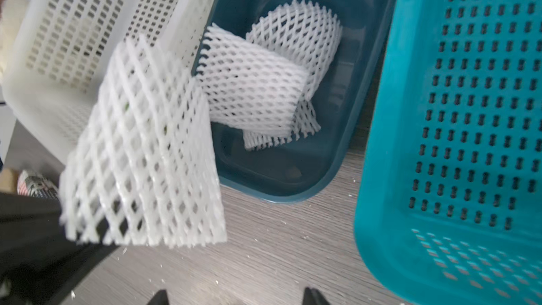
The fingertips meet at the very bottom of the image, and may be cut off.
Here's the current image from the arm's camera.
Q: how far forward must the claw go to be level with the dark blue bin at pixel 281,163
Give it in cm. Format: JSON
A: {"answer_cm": 16.9}
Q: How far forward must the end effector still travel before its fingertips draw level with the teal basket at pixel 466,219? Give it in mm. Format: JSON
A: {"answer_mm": 88}
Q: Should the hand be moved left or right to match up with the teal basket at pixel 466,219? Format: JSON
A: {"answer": "right"}
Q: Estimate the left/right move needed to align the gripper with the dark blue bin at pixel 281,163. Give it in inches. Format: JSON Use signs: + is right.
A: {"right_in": 1.7}
